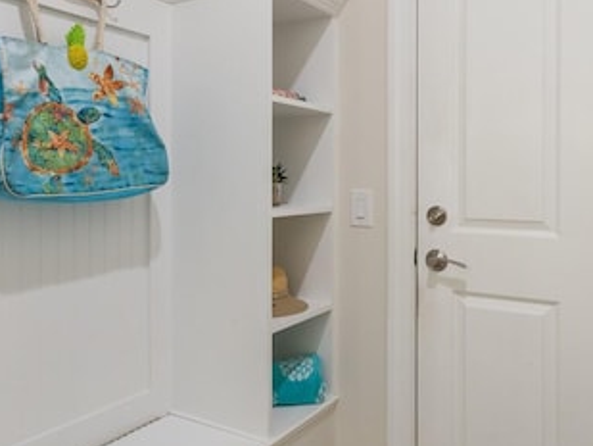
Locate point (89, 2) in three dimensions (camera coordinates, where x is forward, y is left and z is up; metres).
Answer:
(1.40, 0.54, 0.58)

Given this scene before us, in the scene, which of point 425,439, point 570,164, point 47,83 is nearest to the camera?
point 47,83

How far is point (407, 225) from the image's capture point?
177 cm

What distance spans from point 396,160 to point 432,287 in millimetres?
402

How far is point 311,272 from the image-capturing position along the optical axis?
1948 mm

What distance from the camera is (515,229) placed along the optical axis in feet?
5.34

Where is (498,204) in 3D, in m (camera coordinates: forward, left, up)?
(1.63, -0.57, 0.06)

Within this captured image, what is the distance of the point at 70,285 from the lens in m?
1.45

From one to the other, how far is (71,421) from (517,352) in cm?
122

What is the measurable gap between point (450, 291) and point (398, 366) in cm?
29

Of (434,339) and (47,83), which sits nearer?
(47,83)

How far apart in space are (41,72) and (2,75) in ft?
0.28

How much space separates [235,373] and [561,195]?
3.38 ft

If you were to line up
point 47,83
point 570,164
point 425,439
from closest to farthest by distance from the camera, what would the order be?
point 47,83 < point 570,164 < point 425,439

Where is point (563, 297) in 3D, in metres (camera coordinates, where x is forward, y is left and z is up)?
(1.58, -0.72, -0.19)

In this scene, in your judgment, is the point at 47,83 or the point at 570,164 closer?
the point at 47,83

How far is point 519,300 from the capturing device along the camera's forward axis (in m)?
1.64

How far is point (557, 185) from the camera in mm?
1557

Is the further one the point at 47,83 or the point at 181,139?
the point at 181,139

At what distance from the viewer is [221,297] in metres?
1.66

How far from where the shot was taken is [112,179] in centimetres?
134

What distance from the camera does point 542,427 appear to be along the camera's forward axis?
1639 mm

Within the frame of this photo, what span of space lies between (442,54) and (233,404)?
1195 mm
